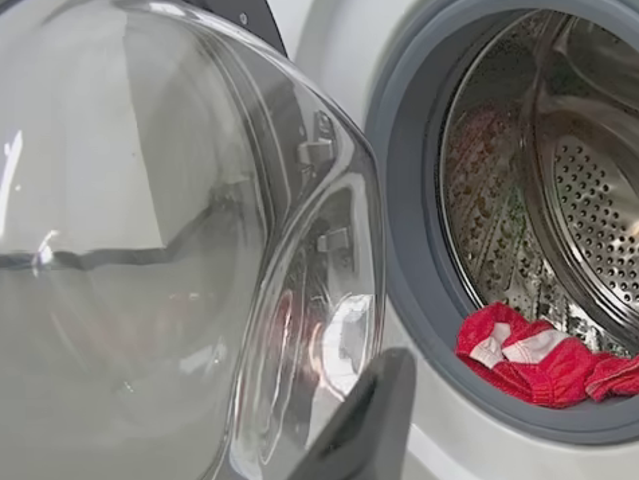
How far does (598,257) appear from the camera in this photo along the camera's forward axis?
0.751 meters

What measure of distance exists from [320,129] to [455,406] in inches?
10.79

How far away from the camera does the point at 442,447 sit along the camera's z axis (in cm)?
55.1

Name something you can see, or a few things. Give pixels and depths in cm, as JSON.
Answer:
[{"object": "perforated steel drum", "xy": [603, 182], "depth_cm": 72.4}]

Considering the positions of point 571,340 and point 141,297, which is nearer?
point 141,297

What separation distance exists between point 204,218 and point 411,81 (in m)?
0.224

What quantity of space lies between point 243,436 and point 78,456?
0.079m

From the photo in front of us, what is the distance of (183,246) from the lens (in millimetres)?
311

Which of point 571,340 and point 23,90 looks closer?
point 23,90

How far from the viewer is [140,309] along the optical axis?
11.56 inches

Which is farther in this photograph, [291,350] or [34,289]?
[291,350]

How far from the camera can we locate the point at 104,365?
0.927 ft

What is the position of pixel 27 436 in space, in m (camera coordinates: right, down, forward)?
(-0.100, 0.070, 0.267)

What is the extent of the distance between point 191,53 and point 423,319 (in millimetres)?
291

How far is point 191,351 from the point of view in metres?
0.312

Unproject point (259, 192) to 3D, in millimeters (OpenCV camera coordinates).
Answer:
(-28, -23, 347)

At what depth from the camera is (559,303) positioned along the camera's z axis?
2.446ft

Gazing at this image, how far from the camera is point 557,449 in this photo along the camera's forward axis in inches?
17.99
